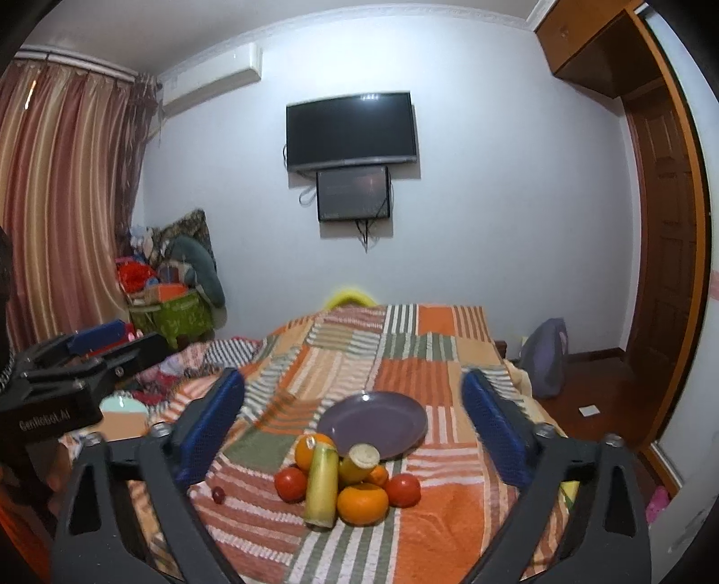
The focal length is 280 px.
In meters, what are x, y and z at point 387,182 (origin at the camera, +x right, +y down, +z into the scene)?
(0.187, -0.610, 1.369)

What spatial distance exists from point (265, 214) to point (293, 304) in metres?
0.59

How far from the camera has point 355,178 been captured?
1.39m

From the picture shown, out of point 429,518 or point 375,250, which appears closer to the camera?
point 429,518

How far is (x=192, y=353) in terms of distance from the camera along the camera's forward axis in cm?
110.0

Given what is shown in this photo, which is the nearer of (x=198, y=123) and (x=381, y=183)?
(x=381, y=183)

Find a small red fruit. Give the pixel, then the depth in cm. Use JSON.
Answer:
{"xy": [218, 494], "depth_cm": 28.6}

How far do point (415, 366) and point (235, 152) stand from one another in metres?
1.68

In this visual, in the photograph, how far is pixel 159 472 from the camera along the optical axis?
2.07 inches

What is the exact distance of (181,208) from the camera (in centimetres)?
167.1

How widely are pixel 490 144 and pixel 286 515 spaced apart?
1.77 metres

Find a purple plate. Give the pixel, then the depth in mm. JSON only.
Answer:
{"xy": [375, 422], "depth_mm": 472}

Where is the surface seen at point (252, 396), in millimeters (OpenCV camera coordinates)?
(-223, 222, 574)

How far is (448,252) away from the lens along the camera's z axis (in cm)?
148.0

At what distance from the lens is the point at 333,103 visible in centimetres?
129.8

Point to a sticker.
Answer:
(310, 442)

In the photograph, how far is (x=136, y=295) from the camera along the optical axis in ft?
4.55

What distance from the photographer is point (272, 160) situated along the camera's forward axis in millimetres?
1504

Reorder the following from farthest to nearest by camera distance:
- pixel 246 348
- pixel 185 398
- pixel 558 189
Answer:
1. pixel 558 189
2. pixel 246 348
3. pixel 185 398

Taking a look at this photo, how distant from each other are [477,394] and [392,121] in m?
1.56
